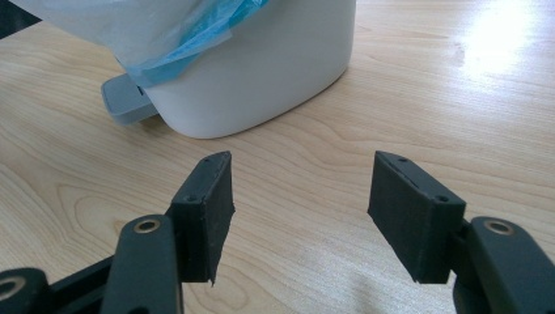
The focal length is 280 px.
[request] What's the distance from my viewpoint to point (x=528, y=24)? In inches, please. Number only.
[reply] 10.1
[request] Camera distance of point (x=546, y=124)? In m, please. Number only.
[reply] 0.176
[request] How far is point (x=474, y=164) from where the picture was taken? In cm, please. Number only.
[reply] 16.5
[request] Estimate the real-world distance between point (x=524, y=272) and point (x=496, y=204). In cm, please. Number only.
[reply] 11.7
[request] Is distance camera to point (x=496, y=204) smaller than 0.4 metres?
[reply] yes
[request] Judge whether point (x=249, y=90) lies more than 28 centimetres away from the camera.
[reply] no
